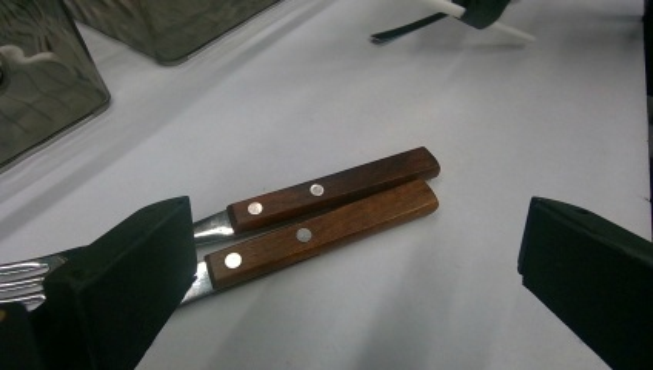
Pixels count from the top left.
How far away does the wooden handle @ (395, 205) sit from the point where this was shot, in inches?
Maybe 6 in.
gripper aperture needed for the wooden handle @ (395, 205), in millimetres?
Approximately 14 mm.
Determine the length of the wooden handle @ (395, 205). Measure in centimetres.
Around 10 cm long.
